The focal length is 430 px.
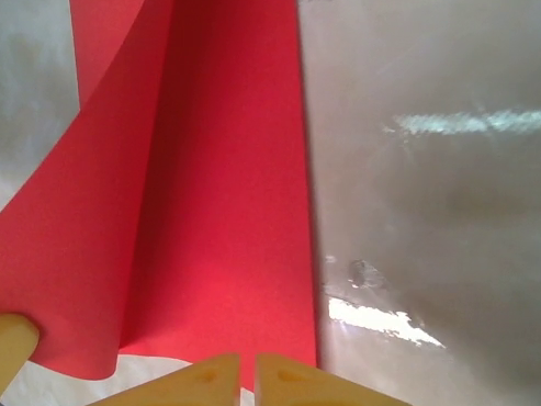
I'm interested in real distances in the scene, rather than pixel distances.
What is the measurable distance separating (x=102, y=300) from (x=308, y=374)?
7.2cm

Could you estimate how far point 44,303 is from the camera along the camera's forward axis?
112mm

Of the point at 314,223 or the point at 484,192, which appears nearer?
the point at 484,192

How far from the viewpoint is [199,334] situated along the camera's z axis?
0.143 meters

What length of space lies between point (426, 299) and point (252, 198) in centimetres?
5.2

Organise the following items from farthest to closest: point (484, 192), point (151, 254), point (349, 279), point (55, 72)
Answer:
point (55, 72) > point (151, 254) > point (349, 279) > point (484, 192)

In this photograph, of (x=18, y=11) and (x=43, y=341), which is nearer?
(x=43, y=341)

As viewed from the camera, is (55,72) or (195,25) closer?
(195,25)

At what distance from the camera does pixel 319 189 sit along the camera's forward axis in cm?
11.2

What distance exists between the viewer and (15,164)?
0.705 ft

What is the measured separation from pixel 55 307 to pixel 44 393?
0.562 feet

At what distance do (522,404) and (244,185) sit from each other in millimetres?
83

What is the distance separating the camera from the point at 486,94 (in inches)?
3.43

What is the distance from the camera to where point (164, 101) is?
0.443ft

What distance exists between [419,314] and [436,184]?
0.101 feet

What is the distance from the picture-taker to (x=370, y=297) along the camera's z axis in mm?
109

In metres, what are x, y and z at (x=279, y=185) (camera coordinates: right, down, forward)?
(0.002, -0.005, 0.117)

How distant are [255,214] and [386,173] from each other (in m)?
0.039

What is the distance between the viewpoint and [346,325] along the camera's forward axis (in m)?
0.114

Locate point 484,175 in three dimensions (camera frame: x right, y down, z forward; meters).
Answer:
(0.043, -0.006, 0.090)

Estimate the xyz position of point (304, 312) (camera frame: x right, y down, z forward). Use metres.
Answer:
(0.009, 0.030, 0.119)

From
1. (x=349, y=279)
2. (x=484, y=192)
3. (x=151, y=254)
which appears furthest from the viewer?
(x=151, y=254)

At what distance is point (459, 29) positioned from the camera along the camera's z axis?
88 millimetres
